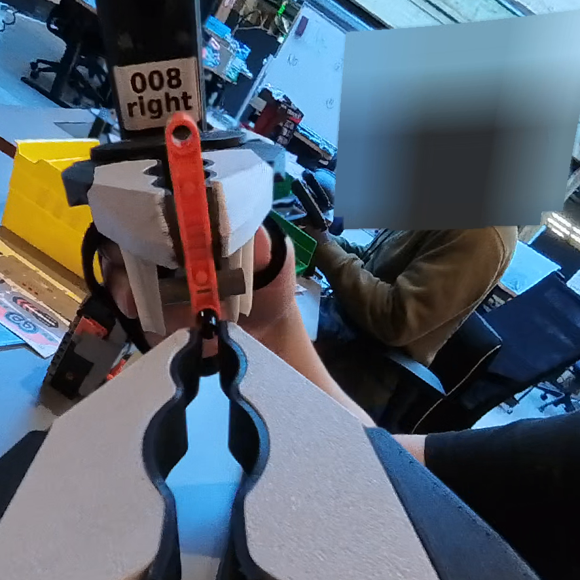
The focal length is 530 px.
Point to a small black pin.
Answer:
(206, 322)

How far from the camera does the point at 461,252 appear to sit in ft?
3.98

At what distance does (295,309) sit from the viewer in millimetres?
338

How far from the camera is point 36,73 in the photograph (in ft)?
14.53

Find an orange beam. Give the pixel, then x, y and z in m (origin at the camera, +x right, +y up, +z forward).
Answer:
[193,218], at (-0.026, 0.016, 0.137)

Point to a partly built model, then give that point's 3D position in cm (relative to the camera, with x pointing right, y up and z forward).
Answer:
(82, 354), at (-17.3, -5.6, 40.8)

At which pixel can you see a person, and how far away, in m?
(416, 286), 1.212 m

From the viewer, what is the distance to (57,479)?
0.250 ft

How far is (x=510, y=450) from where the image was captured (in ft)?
1.53
